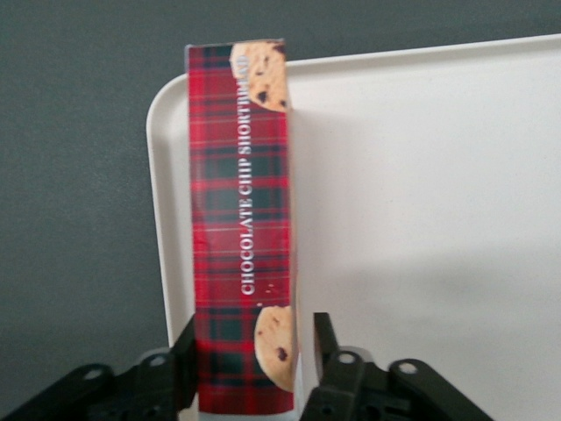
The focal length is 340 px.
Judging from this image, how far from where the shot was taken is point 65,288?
213 millimetres

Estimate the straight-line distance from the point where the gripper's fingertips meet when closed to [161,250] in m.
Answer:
0.08

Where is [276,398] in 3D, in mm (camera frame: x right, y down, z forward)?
(-2, 68, 126)

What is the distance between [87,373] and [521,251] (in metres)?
0.25

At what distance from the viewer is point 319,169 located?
0.22 m

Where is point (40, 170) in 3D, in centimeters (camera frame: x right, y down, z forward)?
(-15.3, -2.8, 21.4)

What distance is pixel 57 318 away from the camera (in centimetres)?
21.3

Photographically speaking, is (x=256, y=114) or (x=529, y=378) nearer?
(x=256, y=114)

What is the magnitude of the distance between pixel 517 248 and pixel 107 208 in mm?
268

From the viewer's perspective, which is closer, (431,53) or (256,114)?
(256,114)

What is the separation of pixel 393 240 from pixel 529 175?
10.1 cm

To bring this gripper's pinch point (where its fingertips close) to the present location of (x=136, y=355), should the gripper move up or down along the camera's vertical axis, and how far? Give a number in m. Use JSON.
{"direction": "down", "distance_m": 0.037}

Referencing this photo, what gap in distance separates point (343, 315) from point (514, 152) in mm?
156

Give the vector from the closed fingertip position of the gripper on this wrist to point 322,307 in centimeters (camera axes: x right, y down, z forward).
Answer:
(3.7, 0.7, 5.6)

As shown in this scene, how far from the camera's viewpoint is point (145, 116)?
0.22 m

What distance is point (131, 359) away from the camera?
8.42 inches

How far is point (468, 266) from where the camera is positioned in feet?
0.73

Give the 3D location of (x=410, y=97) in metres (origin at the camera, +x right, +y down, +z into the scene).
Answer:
(0.084, -0.077, 0.221)

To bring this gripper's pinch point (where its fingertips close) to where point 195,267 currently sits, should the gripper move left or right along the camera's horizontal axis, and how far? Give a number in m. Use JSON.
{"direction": "left", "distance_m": 0.021}

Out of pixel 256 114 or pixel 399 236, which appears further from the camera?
pixel 399 236

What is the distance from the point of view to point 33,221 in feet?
0.70

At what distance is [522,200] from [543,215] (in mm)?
17

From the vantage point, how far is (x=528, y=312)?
0.22 metres

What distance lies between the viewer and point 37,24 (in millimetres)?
215

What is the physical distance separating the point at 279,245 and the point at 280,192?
20 mm
